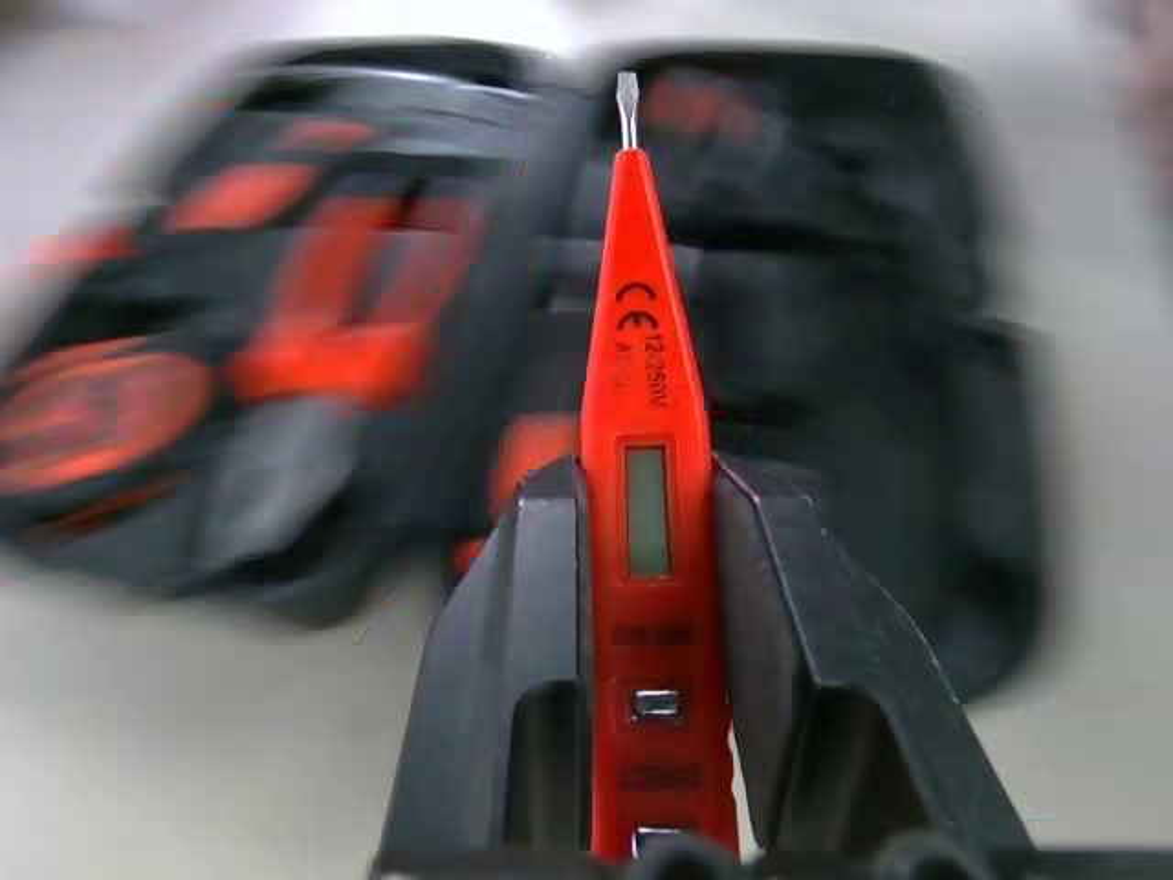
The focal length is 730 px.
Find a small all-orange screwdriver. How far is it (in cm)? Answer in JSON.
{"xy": [644, 495], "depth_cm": 8.8}
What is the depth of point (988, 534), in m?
0.16
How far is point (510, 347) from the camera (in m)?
0.20
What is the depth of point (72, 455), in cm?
18.6
